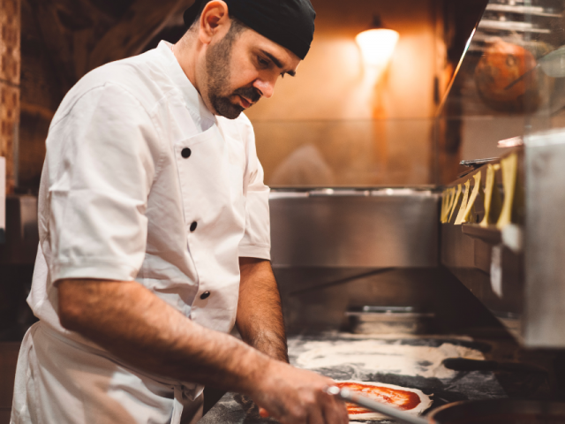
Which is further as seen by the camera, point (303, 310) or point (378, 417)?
point (303, 310)

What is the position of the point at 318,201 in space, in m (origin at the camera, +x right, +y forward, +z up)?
(0.14, 2.14, 0.04)

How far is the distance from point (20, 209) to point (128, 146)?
4.59 feet

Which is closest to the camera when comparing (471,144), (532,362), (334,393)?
(334,393)

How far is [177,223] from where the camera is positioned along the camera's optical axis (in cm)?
108

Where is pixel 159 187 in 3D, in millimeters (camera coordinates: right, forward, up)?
(-238, 1053, 47)

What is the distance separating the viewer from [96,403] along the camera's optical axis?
1.10 m

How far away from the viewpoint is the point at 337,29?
2.73 meters

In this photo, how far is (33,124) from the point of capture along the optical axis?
250 centimetres

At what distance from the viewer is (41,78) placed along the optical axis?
259 centimetres

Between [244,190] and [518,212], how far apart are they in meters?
0.89

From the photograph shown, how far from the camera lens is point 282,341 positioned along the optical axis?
1.34 m

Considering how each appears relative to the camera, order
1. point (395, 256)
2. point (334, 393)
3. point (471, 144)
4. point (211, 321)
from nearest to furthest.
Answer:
point (334, 393), point (211, 321), point (395, 256), point (471, 144)

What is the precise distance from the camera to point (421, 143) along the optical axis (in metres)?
2.66

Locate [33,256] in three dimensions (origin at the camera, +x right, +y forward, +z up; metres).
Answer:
(-0.94, 2.06, -0.17)

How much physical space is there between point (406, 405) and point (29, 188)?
1831mm

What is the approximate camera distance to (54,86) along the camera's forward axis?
2.70 metres

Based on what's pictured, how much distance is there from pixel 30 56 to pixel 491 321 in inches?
92.1

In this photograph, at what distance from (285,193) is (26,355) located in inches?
46.6

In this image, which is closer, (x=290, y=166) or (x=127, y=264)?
(x=127, y=264)

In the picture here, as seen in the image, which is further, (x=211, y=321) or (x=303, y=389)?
(x=211, y=321)

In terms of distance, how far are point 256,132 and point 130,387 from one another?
1.84 metres

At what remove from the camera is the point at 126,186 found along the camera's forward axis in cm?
91
